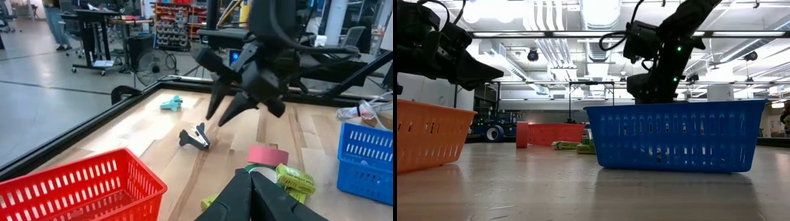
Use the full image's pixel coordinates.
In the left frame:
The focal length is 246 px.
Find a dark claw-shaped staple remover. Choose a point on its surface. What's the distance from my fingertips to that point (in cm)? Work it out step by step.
Where the fingertips would meet: at (249, 181), depth ≈ 11.0 cm
Dark claw-shaped staple remover: at (194, 139), depth ≈ 45.0 cm
Ahead = object depth − fingertip depth = 45.0 − 11.0 = 34.0 cm
Right of the fingertips ≈ -6.9 cm
Down from the fingertips ≈ -1.7 cm
Total distance = √(ahead² + right² + down²) = √(34.0² + (-6.9)² + (-1.7)²) = 34.7 cm
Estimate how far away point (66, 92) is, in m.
2.815
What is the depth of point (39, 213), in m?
0.279
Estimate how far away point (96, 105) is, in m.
2.528
